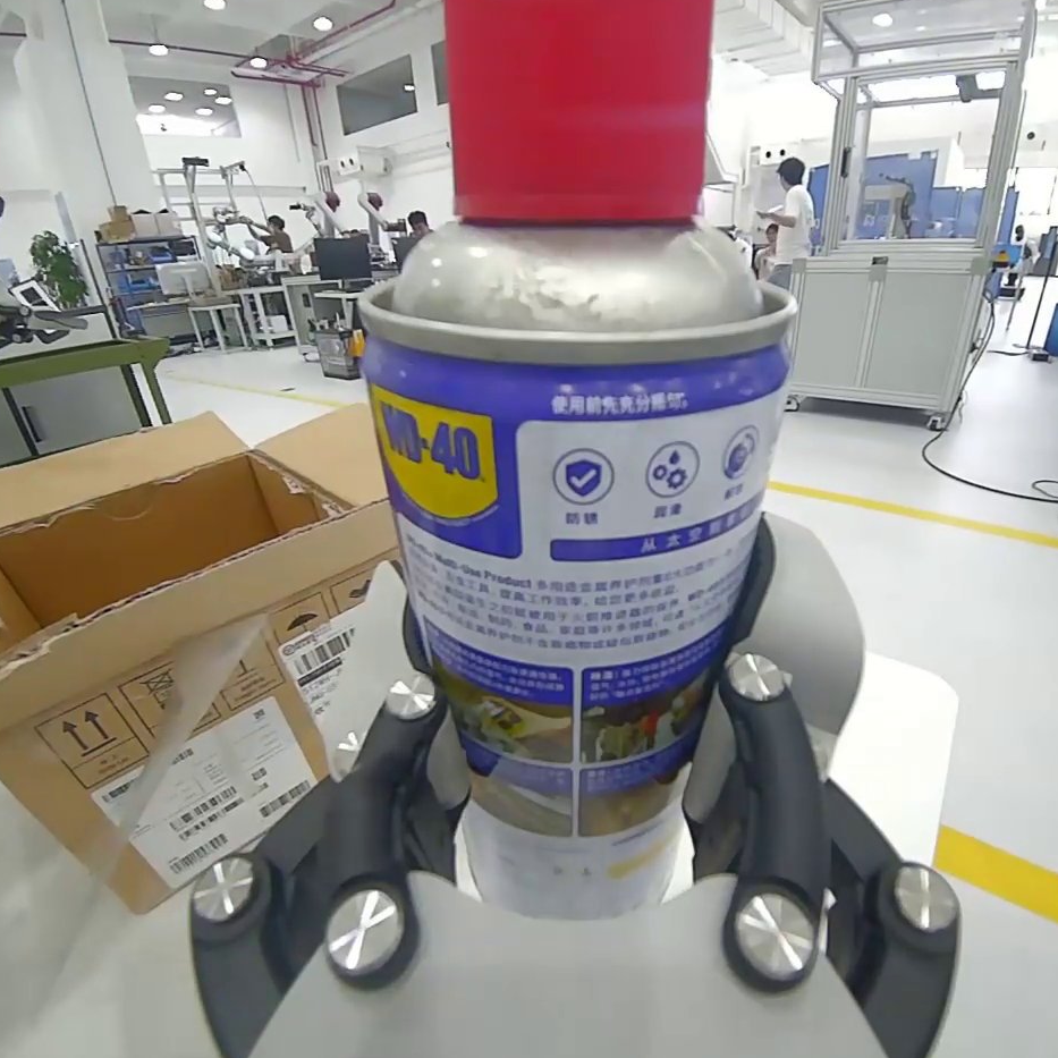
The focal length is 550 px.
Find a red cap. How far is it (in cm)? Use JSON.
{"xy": [578, 90], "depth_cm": 5.7}
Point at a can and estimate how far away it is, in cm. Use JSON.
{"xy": [578, 397], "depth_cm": 6.0}
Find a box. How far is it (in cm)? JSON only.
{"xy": [154, 526], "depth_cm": 50.6}
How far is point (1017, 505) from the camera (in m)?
2.041
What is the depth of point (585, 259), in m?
0.063
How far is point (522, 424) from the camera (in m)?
0.062
